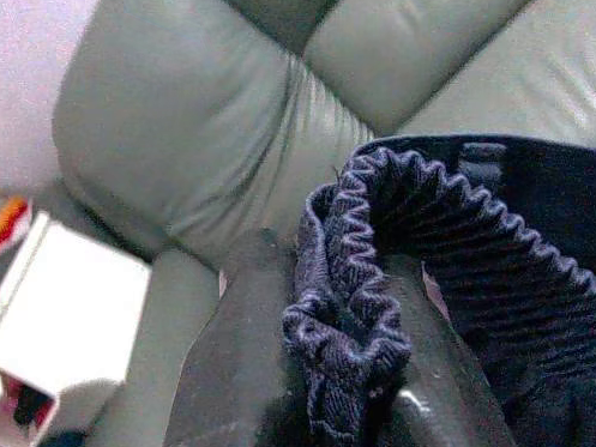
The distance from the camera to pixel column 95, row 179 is 102.2 cm.
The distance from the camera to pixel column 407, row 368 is 5.7 cm.
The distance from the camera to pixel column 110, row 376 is 93.8 cm.
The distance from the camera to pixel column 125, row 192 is 101.4 cm.
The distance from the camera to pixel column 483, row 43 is 73.1 cm.
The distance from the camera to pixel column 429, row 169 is 8.3 cm.
